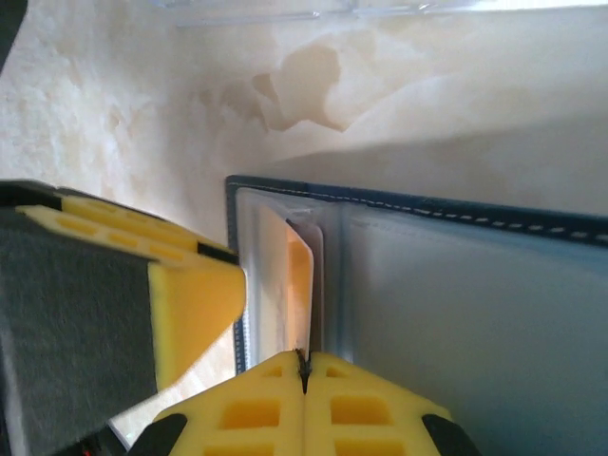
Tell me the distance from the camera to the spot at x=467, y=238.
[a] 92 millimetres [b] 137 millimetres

[a] 92 millimetres

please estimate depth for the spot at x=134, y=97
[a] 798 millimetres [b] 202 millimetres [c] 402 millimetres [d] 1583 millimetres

[b] 202 millimetres

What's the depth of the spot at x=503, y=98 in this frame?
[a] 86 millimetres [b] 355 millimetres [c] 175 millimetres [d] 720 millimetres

[a] 86 millimetres

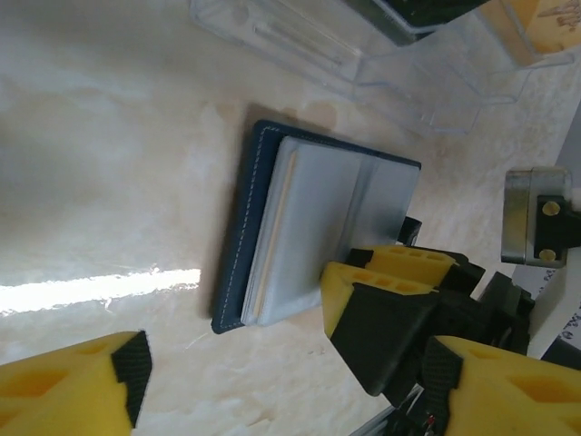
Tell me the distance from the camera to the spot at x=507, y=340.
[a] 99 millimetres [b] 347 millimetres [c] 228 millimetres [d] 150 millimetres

[d] 150 millimetres

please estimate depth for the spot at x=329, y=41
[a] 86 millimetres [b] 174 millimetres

[b] 174 millimetres

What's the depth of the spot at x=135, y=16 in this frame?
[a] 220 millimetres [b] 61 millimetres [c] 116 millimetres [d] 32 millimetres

[c] 116 millimetres

